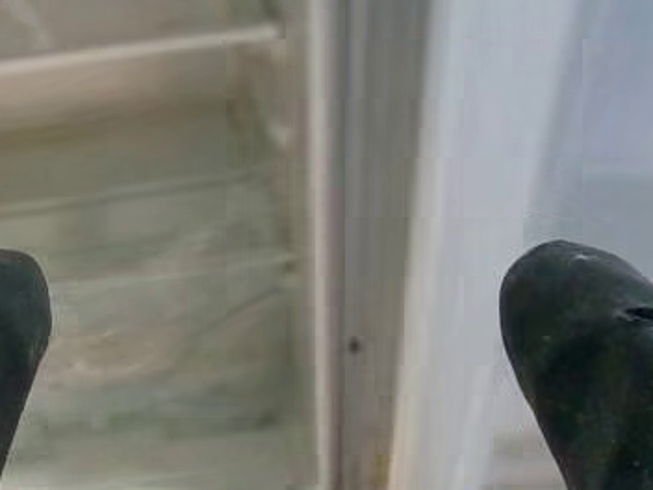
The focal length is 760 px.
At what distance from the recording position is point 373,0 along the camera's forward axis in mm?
344

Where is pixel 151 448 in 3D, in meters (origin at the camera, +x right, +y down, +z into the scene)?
(-0.170, 0.197, 0.707)

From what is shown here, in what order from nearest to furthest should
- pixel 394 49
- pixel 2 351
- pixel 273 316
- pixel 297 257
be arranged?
pixel 2 351
pixel 394 49
pixel 297 257
pixel 273 316

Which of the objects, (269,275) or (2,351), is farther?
(269,275)

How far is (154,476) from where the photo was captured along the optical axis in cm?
68.7

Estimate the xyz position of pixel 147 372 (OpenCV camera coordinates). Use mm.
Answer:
(-160, 114, 653)

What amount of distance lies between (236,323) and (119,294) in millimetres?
105

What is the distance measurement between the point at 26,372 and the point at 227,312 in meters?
0.53

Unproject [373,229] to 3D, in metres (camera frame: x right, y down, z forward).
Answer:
(0.025, -0.009, 0.428)

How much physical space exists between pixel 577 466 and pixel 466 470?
349 millimetres

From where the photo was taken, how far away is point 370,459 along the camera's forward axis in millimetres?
551

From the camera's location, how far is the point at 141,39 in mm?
455

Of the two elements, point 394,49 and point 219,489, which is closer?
point 394,49

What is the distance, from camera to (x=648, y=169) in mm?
365

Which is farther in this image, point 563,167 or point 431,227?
point 431,227

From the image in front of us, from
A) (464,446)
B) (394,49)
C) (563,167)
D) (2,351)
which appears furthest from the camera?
(464,446)

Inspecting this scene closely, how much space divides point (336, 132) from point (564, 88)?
0.559 ft

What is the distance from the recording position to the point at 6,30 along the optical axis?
46.3 centimetres

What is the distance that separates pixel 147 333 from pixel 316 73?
0.31m

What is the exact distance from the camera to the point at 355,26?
360mm

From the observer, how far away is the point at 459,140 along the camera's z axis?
318 millimetres

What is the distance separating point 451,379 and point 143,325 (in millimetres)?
309

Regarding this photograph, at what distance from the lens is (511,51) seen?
0.27m
